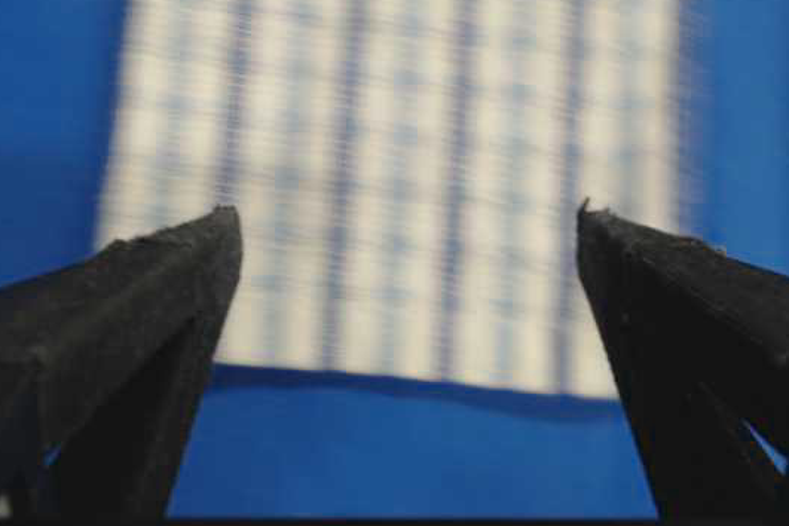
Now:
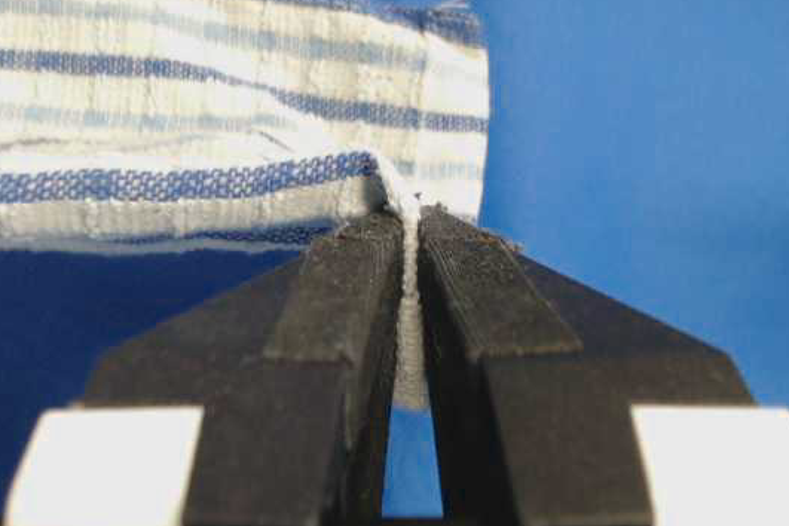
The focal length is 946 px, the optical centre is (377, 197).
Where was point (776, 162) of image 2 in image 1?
out of view
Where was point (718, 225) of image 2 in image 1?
out of view
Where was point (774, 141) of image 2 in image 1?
out of view
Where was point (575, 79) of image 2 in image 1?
out of view
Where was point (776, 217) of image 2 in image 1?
out of view
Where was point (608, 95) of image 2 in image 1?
out of view
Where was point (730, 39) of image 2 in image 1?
out of view
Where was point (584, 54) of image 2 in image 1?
out of view
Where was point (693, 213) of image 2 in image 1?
out of view
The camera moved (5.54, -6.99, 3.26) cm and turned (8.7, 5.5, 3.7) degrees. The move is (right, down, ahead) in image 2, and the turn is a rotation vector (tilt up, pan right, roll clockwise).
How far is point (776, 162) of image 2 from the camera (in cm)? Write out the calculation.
Same point in image 1: out of view, so can't triangulate
Estimated depth ≈ 25.8 cm
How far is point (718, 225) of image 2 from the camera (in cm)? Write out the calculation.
Same point in image 1: out of view, so can't triangulate
Estimated depth ≈ 25.1 cm
